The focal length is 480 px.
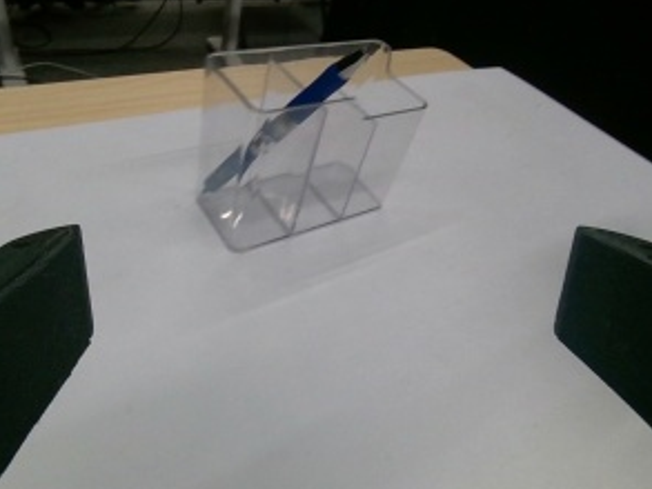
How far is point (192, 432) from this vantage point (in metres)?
0.217

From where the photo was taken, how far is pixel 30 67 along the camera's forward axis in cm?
147.2

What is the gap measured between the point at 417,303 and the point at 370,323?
3.8 cm

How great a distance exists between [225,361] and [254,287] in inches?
2.03

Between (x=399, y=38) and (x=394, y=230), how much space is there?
123.9cm

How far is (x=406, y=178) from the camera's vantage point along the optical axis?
0.398m

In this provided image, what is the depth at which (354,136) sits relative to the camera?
28.2cm

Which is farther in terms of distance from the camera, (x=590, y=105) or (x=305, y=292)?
(x=590, y=105)

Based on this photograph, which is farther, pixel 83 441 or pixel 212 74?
pixel 212 74

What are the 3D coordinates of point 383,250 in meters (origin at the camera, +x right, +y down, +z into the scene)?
(0.039, 0.004, 0.333)

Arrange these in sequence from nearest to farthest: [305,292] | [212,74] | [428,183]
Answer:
[212,74] → [305,292] → [428,183]

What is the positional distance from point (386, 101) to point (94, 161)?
204mm

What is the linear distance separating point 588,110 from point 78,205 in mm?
1007

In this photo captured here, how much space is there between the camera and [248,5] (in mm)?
2188

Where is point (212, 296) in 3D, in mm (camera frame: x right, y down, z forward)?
(-65, 30, 272)

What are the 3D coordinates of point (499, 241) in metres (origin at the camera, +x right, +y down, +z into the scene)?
(0.129, -0.003, 0.371)

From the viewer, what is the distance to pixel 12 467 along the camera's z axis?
0.189 metres

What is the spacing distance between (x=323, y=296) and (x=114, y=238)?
0.131 m

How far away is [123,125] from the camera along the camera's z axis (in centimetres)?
36.1

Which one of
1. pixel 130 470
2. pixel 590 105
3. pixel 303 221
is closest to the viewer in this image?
pixel 130 470

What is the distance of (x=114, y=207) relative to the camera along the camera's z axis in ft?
0.984

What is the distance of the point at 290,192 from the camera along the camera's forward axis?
0.285m

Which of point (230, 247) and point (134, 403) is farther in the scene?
point (230, 247)
